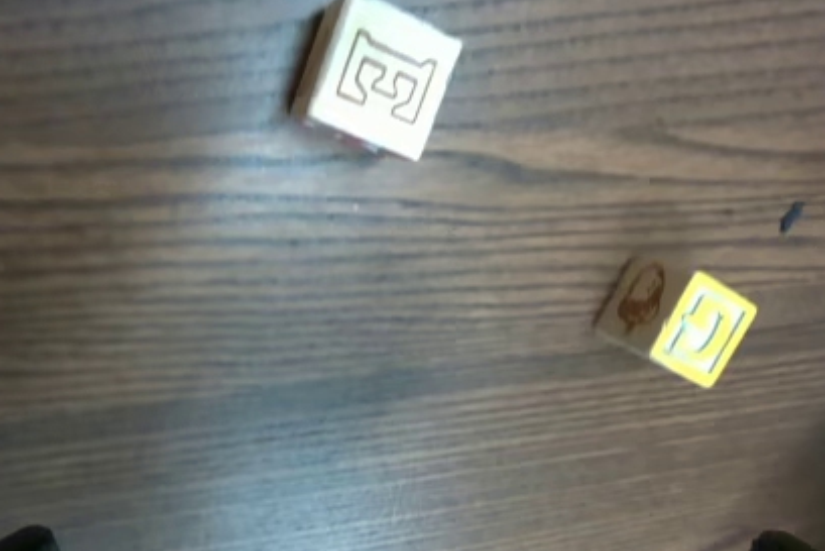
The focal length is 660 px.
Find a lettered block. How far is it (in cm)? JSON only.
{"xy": [676, 317], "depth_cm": 19.7}
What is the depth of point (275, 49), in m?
0.173
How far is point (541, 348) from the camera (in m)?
0.222
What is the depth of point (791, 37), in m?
0.216
